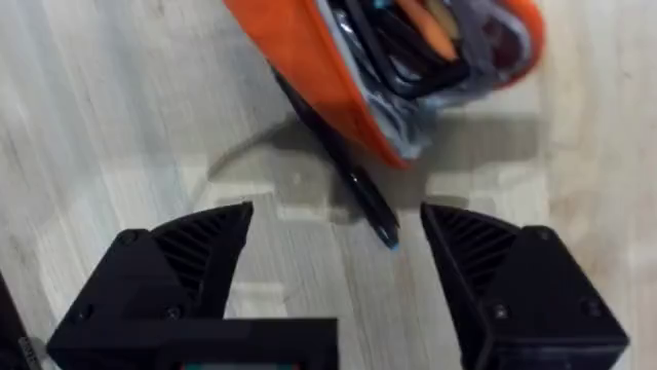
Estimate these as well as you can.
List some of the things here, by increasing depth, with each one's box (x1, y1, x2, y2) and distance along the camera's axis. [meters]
1. orange pencil case: [224, 0, 544, 169], 0.149 m
2. orange pencil: [395, 0, 459, 62], 0.194 m

